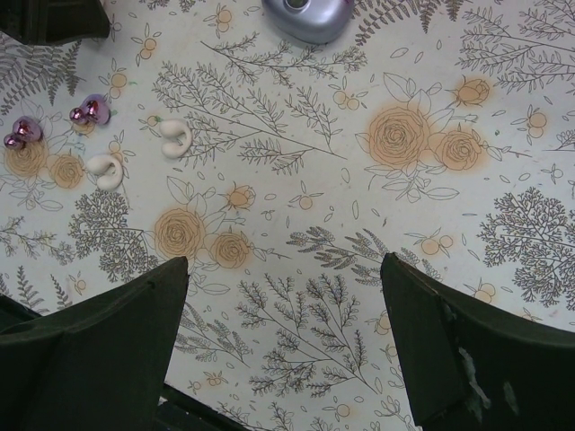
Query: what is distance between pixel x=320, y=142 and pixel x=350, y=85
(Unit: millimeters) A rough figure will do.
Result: 44
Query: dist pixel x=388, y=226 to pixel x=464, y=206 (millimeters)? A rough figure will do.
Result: 51
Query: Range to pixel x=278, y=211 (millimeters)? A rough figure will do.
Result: 252
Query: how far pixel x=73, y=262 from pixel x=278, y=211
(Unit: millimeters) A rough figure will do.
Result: 170
